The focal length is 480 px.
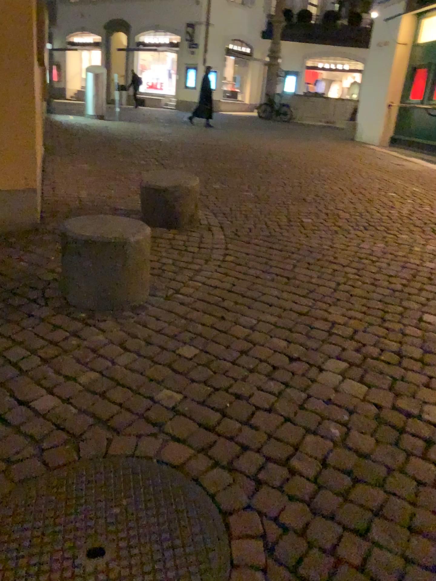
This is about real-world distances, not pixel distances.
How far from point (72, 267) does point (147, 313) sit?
1.56 feet

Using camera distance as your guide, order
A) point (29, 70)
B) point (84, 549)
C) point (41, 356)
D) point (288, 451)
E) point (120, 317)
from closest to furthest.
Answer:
point (84, 549), point (288, 451), point (41, 356), point (120, 317), point (29, 70)

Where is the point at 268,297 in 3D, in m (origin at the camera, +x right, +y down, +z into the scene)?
(0.31, 0.08, 2.94)

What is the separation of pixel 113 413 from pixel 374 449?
0.99m

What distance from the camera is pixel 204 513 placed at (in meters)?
1.46

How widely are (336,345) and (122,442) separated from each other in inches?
47.3

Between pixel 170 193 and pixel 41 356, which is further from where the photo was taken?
pixel 170 193

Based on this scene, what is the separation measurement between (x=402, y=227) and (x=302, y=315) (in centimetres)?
225

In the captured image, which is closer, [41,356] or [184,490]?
[184,490]

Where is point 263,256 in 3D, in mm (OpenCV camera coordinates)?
(348, -208, 3621)

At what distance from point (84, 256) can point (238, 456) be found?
1.40 meters

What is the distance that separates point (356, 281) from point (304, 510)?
78.4 inches

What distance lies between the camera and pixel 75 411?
190 cm

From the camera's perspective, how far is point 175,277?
10.5ft

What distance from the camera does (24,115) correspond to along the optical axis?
3357 millimetres

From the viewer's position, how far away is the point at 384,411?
1947 mm

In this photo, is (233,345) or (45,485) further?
(233,345)

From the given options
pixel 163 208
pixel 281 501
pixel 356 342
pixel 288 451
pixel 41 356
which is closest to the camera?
pixel 281 501

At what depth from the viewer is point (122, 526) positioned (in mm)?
1407

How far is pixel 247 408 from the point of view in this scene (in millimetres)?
1938

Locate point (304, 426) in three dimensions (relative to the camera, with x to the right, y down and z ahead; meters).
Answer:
(0.33, 0.55, 1.85)

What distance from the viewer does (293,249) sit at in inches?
149

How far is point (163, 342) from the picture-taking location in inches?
94.8
